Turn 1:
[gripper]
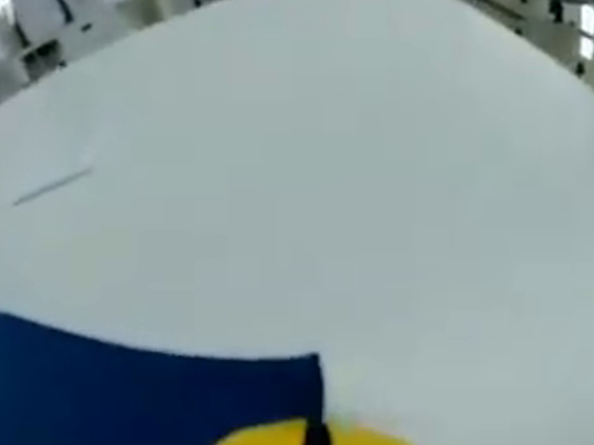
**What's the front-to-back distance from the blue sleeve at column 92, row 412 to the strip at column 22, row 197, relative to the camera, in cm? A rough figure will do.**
23 cm.

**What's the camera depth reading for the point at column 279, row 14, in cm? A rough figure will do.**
60 cm.

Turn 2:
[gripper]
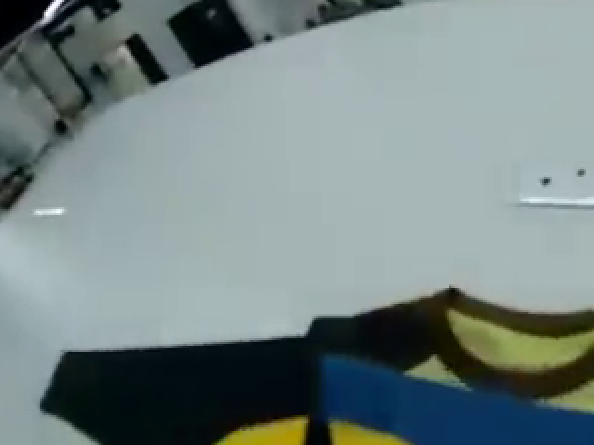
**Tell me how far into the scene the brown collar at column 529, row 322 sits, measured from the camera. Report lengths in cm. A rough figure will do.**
23 cm.

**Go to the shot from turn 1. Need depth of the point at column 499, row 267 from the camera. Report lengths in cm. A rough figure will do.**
18 cm.

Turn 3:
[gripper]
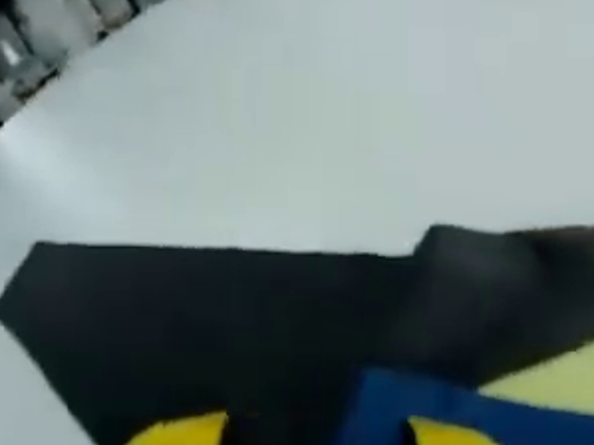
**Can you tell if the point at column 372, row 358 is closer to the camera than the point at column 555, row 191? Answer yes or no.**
Yes.

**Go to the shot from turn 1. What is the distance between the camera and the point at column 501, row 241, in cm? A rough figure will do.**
19 cm.

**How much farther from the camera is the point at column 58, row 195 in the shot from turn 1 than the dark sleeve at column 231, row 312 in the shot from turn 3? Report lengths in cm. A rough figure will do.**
17 cm.

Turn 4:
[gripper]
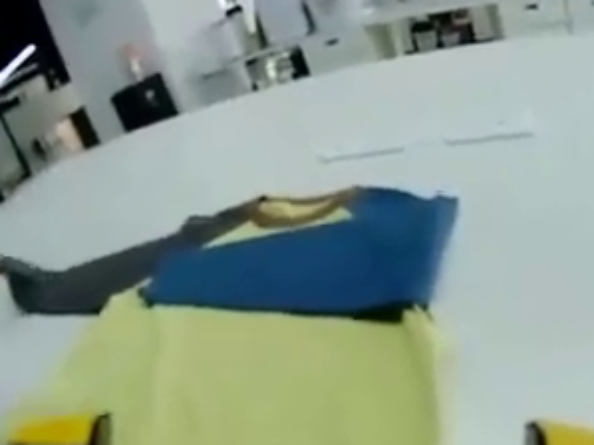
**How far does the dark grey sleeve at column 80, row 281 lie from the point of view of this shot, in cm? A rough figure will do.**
52 cm.

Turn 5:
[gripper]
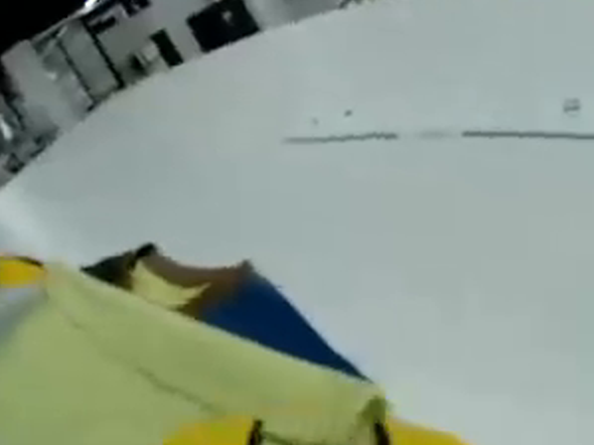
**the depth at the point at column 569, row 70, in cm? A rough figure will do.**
29 cm.

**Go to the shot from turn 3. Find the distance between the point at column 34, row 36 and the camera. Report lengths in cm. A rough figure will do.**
431 cm.

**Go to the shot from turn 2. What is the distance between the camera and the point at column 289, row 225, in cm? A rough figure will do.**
43 cm.

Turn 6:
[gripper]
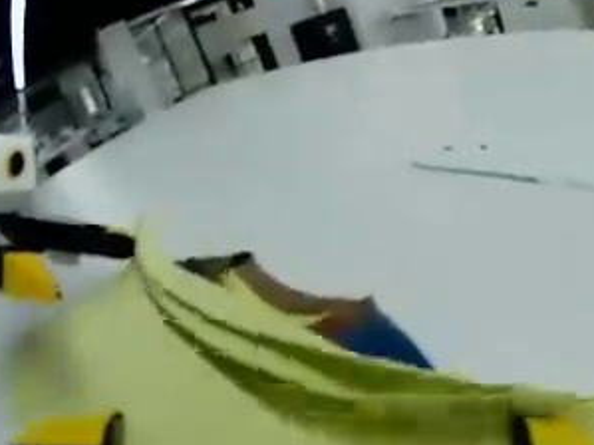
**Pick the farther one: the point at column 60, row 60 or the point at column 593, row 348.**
The point at column 60, row 60.

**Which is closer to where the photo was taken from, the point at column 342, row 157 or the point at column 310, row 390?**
The point at column 310, row 390.

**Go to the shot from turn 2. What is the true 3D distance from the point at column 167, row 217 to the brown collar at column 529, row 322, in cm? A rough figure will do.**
48 cm.

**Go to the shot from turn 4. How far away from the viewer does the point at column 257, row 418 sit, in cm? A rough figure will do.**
25 cm.

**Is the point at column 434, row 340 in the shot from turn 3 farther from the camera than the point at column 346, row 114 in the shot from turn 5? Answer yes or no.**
No.

